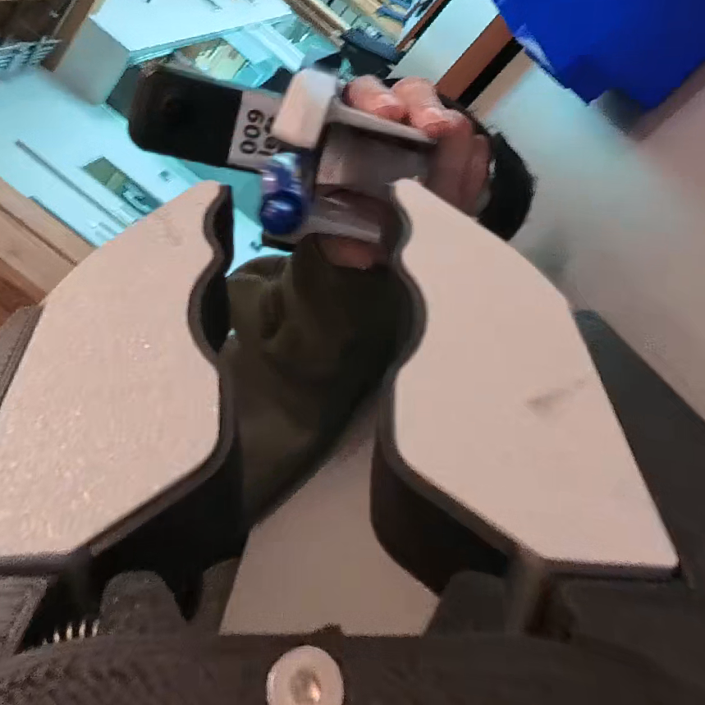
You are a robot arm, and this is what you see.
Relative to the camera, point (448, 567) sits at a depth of 0.078 metres.
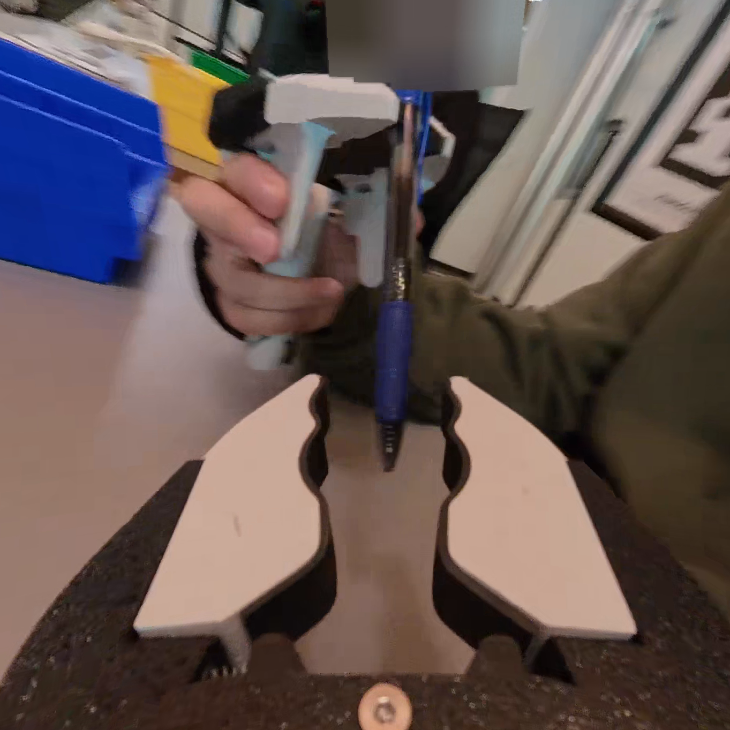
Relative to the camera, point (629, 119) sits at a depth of 3.312 metres.
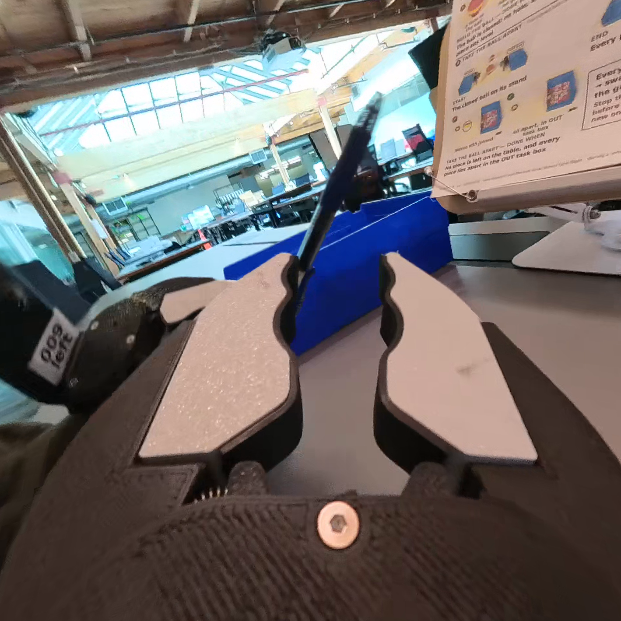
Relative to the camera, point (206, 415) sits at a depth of 0.073 metres.
